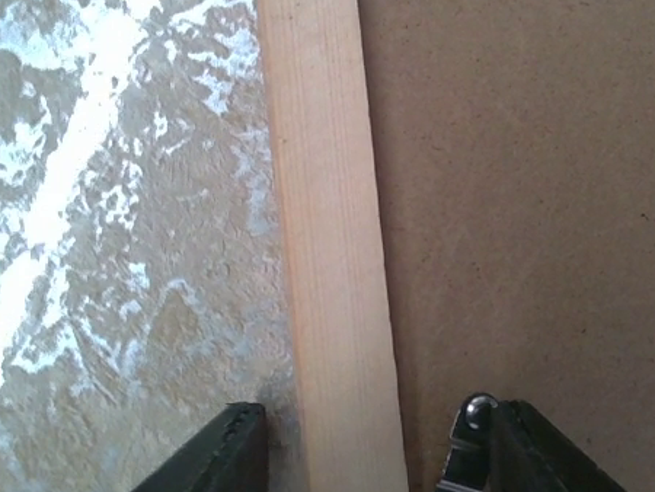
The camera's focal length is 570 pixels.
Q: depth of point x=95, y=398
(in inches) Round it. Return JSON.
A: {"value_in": 4}
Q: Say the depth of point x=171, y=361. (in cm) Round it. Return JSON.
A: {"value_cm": 10}
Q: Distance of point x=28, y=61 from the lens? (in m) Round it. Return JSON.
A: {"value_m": 0.10}
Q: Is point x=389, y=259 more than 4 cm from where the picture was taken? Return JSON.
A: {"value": true}
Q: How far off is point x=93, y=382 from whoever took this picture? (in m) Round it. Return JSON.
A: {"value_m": 0.10}
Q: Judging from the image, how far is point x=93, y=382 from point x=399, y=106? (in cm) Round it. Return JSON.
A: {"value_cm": 7}
